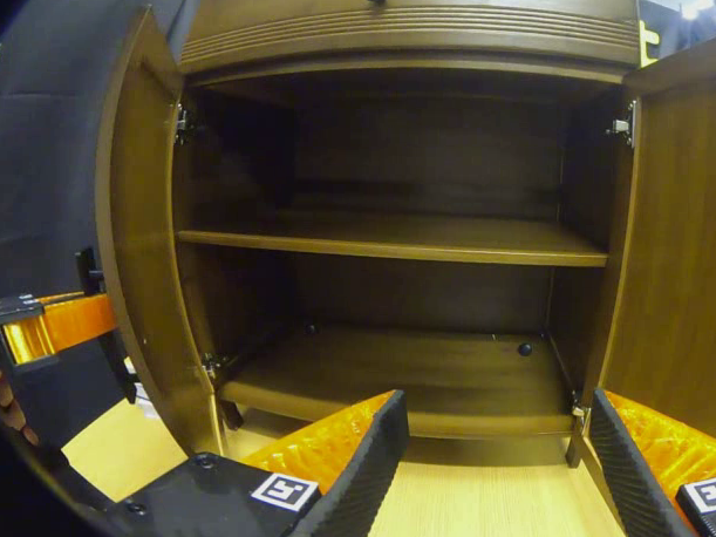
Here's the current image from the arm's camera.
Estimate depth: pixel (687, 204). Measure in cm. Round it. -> 18
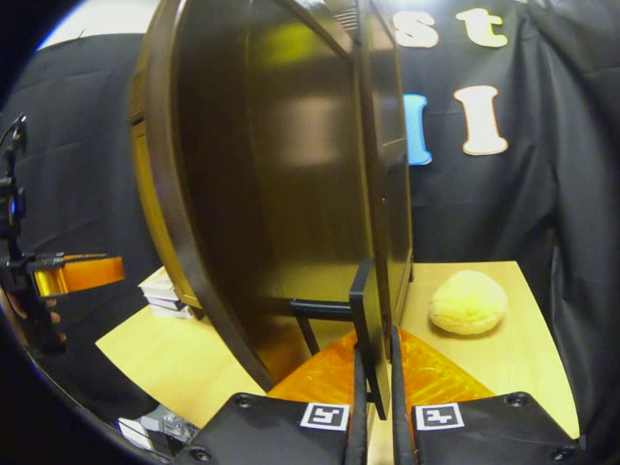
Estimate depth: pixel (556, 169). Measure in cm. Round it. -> 55
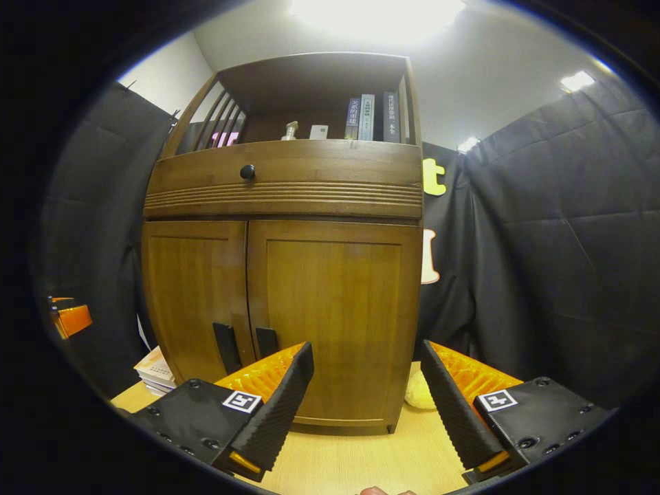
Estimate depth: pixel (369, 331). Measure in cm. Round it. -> 32
